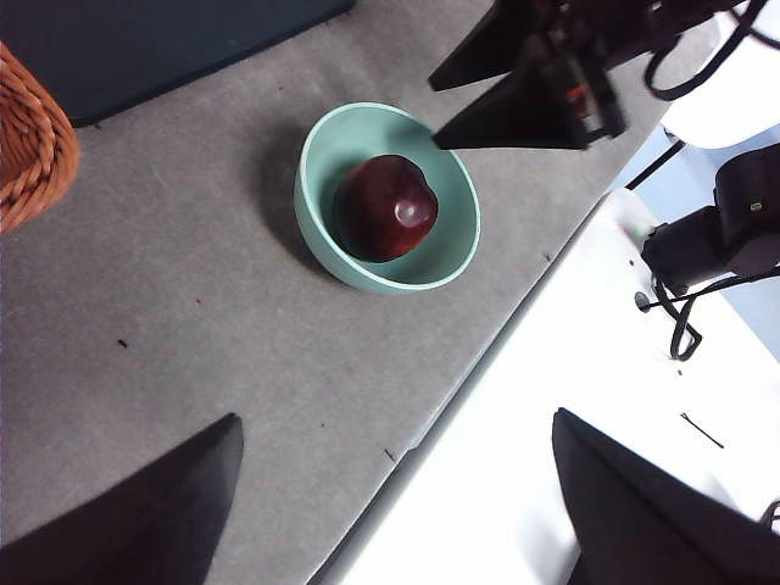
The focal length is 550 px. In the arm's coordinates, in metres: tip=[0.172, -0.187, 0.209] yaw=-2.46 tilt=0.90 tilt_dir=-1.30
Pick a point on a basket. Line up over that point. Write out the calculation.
Basket: at (39, 145)
Going straight down, the gripper lands at: (230, 500)
Error right in the image ≈ -0.108 m
Error up in the image ≈ 0.129 m
Image right, in the arm's axes = (cos(yaw), sin(yaw)) = (cos(-2.46), sin(-2.46)) = (-0.777, -0.630)
Image up, in the arm's axes = (-sin(yaw), cos(yaw)) = (0.630, -0.777)
Move = error right × image right + error up × image up = -0.108 × (-0.777, -0.630) + 0.129 × (0.630, -0.777) = (0.165, -0.032) m
New position = tip + move = (0.172, -0.187) + (0.165, -0.032) = (0.337, -0.219) m
Length of the move = √(0.165² + (-0.032)²) = 0.168 m
Lined up before moving (within 0.02 m)? 0.168 ≥ 0.02, so no
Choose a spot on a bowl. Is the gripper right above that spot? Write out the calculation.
Bowl: at (356, 133)
Going straight down, the gripper lands at: (230, 500)
Error right in the image ≈ 0.042 m
Error up in the image ≈ 0.216 m
Image right, in the arm's axes = (cos(yaw), sin(yaw)) = (cos(-2.46), sin(-2.46)) = (-0.777, -0.630)
Image up, in the arm's axes = (-sin(yaw), cos(yaw)) = (0.630, -0.777)
Move = error right × image right + error up × image up = 0.042 × (-0.777, -0.630) + 0.216 × (0.630, -0.777) = (0.103, -0.194) m
New position = tip + move = (0.172, -0.187) + (0.103, -0.194) = (0.275, -0.381) m
Length of the move = √(0.103² + (-0.194)²) = 0.220 m
Lined up (within 0.02 m)? 0.220 ≥ 0.02, so no
